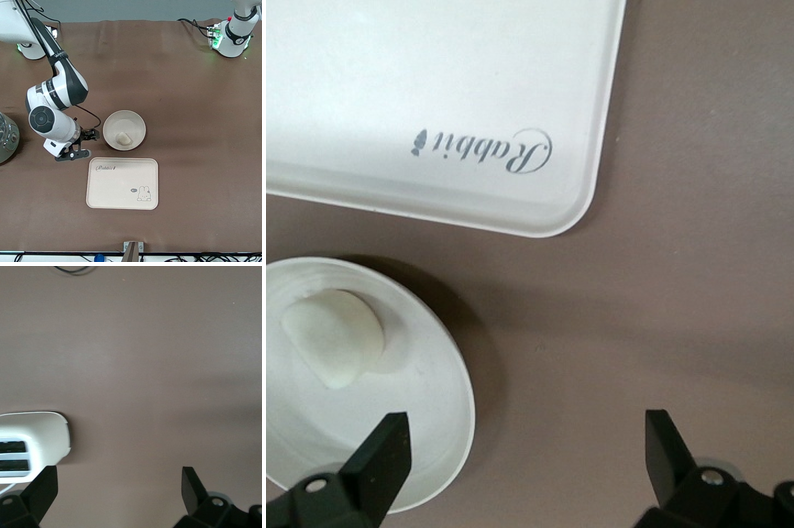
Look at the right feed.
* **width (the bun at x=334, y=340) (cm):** 5.2
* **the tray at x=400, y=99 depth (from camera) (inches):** 10.1
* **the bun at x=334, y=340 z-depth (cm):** 26.4
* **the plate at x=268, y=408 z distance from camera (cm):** 32.5
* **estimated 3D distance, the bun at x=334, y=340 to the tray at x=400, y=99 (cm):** 15.4
